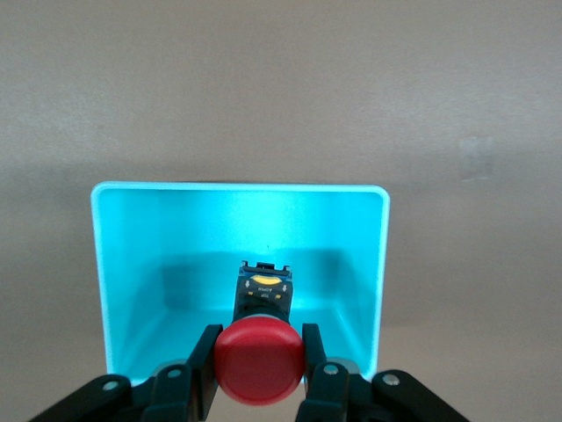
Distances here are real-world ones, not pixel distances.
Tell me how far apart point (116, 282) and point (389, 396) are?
145 millimetres

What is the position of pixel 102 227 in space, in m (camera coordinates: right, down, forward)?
(-0.089, 0.006, 0.165)

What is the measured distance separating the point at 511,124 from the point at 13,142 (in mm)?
335

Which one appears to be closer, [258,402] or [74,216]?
[258,402]

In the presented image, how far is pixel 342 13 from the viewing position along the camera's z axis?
0.705 feet

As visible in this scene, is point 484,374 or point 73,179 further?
point 484,374

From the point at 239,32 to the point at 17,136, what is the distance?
0.521 feet

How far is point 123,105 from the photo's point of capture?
0.718 feet

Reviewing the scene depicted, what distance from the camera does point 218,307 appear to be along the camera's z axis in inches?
9.81

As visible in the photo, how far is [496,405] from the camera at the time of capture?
0.916 feet

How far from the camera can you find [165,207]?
0.231m

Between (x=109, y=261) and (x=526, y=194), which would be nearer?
(x=109, y=261)

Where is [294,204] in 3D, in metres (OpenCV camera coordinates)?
(0.008, -0.007, 0.237)

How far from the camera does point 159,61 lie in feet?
0.705

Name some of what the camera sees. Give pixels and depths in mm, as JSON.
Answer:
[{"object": "red button", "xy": [260, 360], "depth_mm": 135}]

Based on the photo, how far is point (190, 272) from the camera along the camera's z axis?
0.243 metres

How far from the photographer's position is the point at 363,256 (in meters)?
0.199

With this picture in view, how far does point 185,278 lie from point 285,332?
0.129 m
